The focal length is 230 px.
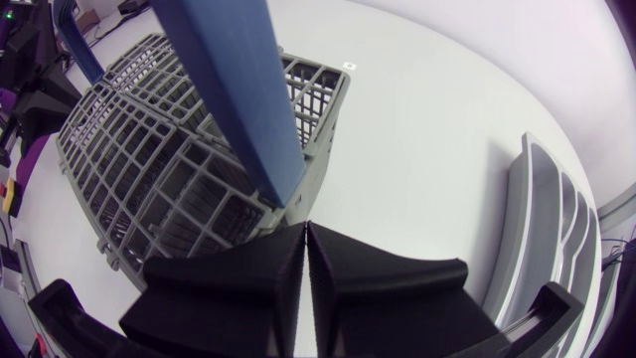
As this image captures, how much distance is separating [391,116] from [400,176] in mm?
79

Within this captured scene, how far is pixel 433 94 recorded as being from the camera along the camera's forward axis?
0.278 metres

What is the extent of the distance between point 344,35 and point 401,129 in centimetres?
21.1

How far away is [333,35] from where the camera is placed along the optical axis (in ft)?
1.111

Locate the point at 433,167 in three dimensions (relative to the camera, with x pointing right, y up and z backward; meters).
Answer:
(0.139, 0.000, -0.225)

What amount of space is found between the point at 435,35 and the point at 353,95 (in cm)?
30.8

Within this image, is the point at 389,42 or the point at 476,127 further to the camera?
the point at 389,42

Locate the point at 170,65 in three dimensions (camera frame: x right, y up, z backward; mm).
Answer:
(-105, 78, -136)

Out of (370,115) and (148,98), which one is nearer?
(148,98)

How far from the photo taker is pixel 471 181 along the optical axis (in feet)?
0.712

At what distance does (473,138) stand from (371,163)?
0.535 ft

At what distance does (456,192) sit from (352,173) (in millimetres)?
123

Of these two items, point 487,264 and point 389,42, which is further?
point 389,42

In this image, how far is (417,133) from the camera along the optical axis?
0.245 meters

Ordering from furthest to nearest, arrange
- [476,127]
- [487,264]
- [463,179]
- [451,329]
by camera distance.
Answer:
[476,127], [463,179], [487,264], [451,329]

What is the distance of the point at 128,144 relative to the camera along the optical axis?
0.346 ft

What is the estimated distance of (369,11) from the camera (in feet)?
1.305

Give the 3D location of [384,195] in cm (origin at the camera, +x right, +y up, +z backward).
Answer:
(7.3, -2.7, -21.1)

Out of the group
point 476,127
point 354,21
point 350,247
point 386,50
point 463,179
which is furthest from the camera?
point 354,21

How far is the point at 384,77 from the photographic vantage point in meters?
0.289

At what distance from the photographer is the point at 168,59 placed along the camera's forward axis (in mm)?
141

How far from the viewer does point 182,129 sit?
4.27 inches

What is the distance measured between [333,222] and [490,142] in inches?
9.98
